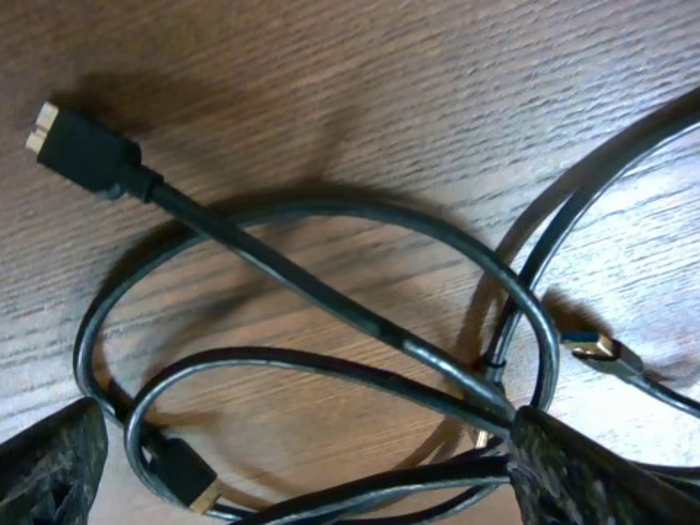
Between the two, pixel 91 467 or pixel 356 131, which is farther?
pixel 356 131

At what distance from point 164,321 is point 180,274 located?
0.063 ft

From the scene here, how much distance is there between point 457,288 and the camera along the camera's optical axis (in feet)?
0.503

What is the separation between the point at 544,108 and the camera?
0.410 feet

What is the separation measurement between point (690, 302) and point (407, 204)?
0.358ft

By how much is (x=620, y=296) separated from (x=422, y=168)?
0.086 metres

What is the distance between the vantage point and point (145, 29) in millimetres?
102

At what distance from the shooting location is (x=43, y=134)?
10.5cm

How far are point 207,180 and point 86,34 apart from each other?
4.2 centimetres

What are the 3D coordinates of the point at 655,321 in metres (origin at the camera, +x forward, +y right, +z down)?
(0.172, 0.105, 0.020)

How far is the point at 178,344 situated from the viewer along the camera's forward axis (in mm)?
151

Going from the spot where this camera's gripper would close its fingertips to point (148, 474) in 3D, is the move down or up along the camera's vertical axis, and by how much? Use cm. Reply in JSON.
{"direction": "down", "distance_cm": 4.4}

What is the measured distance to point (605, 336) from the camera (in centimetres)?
16.1

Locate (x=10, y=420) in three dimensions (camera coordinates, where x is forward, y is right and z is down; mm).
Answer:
(160, -122, 57)

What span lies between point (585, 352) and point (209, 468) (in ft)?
0.453

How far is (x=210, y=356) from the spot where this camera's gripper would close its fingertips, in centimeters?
5.7

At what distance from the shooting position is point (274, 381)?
166mm

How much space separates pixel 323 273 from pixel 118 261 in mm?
60

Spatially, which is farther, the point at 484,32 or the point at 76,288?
the point at 76,288

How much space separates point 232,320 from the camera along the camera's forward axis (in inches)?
5.85

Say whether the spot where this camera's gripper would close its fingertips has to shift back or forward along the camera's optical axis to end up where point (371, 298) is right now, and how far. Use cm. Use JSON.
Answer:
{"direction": "forward", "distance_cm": 5.6}

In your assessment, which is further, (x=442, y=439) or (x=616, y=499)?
(x=442, y=439)

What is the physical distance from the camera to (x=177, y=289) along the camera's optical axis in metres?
0.140

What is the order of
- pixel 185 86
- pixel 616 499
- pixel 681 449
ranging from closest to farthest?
pixel 616 499 < pixel 185 86 < pixel 681 449

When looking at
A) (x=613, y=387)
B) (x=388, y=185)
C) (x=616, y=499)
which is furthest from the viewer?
(x=613, y=387)

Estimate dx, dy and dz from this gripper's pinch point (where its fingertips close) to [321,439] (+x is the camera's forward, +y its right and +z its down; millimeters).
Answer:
(91, -3, 35)

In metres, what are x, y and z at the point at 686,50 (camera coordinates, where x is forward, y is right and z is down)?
(0.122, 0.082, -0.052)
